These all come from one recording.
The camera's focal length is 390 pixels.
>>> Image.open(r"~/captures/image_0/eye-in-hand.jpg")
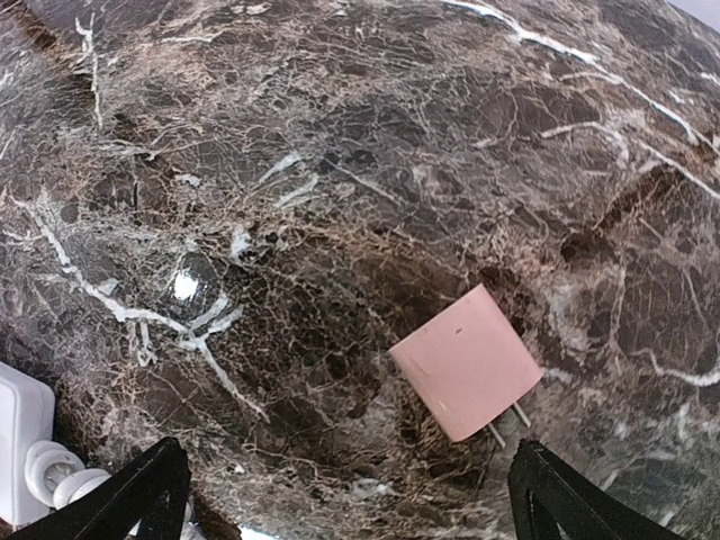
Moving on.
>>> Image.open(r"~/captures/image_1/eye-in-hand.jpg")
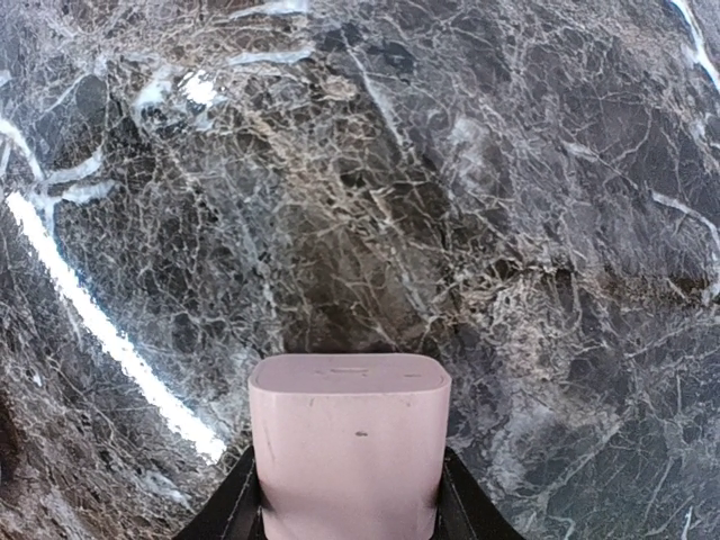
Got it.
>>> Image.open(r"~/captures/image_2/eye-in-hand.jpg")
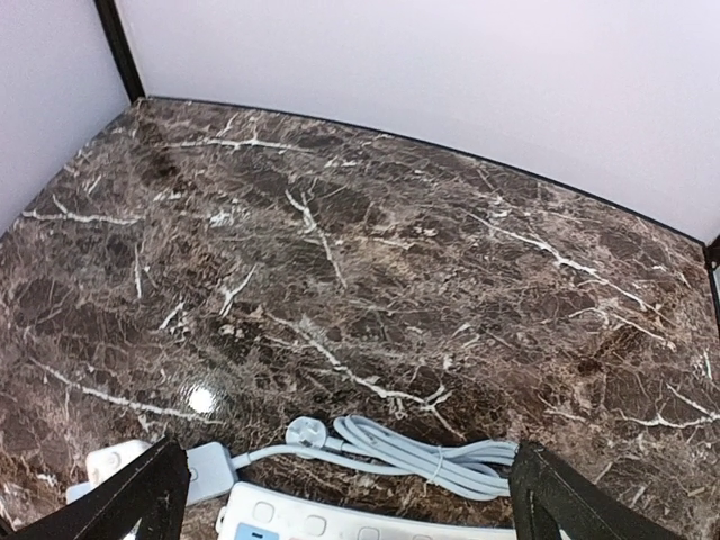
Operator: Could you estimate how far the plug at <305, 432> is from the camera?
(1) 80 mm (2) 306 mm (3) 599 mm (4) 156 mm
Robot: 2
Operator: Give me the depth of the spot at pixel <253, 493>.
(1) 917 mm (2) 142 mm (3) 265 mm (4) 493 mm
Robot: 3
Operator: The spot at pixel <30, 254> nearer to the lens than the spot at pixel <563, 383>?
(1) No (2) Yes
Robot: 1
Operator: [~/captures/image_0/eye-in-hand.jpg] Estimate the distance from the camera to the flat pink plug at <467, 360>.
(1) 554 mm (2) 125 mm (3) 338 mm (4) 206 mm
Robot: 2
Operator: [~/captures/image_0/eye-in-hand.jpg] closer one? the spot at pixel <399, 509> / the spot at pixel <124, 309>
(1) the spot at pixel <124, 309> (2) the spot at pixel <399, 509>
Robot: 2
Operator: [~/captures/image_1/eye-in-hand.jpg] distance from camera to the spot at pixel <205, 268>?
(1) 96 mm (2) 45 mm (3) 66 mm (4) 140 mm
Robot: 1
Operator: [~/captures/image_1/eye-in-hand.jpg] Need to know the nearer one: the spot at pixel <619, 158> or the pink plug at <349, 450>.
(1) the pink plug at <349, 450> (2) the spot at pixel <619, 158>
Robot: 1
